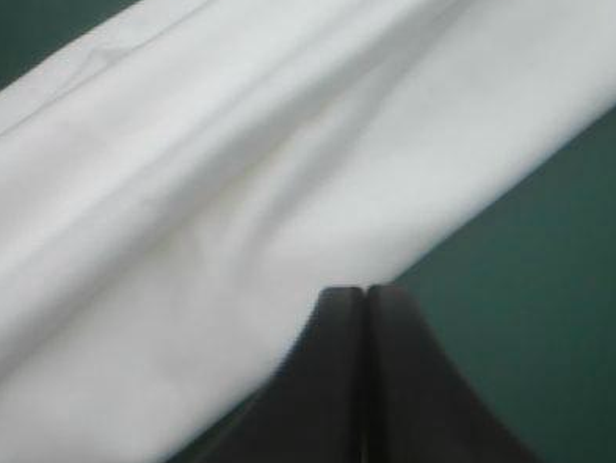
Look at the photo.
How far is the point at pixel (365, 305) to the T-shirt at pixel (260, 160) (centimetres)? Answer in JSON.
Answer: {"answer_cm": 16.3}
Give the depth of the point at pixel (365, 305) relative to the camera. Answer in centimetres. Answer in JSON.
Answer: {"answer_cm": 11.0}
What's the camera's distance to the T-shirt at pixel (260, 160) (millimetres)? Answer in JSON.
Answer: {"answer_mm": 267}
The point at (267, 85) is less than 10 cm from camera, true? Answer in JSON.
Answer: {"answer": false}
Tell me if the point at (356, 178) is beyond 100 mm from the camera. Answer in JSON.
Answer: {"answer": true}
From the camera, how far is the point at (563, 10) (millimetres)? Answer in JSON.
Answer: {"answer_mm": 278}
